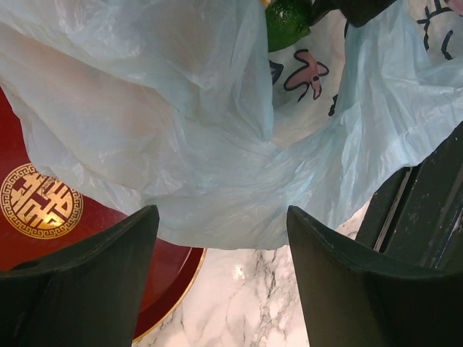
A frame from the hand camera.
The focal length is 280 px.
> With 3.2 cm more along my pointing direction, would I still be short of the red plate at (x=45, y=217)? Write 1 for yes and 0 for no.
1
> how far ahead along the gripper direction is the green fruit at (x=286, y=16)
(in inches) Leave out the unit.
5.0
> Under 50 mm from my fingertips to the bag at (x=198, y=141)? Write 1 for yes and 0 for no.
1
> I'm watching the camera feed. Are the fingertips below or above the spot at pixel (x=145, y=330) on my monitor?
above
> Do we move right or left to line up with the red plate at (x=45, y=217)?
left
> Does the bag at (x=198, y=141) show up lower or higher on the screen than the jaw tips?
higher
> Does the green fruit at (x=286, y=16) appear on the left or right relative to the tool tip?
right
